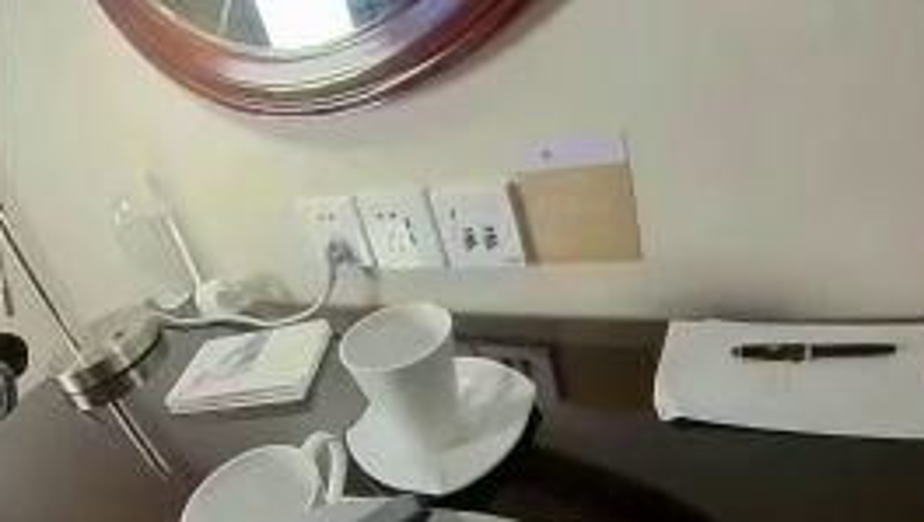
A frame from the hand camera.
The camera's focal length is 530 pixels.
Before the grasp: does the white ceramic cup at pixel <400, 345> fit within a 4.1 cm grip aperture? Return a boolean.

False

